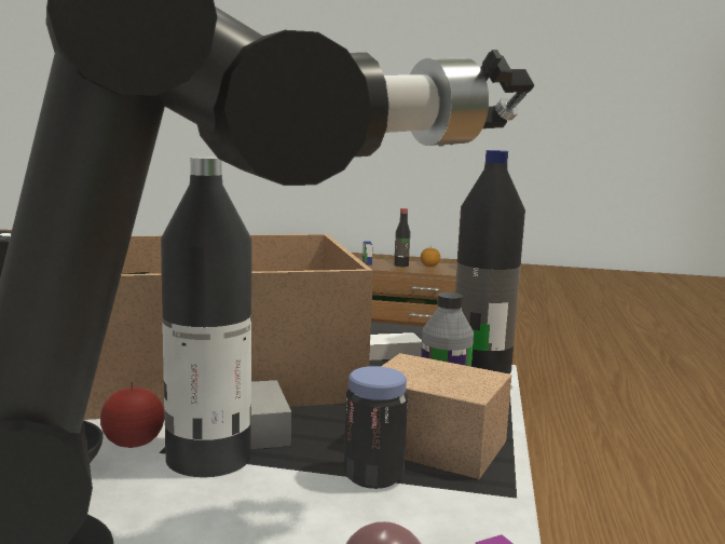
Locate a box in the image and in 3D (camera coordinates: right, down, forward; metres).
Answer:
[394,345], at (0.047, 0.109, 1.090)

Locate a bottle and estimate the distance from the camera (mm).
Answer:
(491, 262), 999 mm

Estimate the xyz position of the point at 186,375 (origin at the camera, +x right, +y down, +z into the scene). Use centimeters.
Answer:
(-17.0, 9.9, 70.6)

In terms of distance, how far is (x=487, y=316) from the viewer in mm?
1015

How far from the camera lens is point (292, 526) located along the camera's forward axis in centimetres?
65.1

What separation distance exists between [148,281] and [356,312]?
250 mm

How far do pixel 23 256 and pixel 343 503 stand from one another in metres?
0.375

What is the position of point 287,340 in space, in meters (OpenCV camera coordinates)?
(-0.090, 0.083, 0.888)

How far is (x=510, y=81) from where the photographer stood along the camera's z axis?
58.2cm

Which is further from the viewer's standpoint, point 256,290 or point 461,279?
point 461,279

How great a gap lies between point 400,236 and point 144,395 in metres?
2.223

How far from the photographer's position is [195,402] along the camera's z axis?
2.329 feet

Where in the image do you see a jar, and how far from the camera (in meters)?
(375, 426), 0.700 meters

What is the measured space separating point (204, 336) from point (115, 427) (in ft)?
0.513

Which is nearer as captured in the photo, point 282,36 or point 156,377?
point 282,36

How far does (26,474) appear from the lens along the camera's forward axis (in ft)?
1.562

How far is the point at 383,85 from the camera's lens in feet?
1.713

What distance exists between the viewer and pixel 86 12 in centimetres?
43.2

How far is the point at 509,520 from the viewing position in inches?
26.65
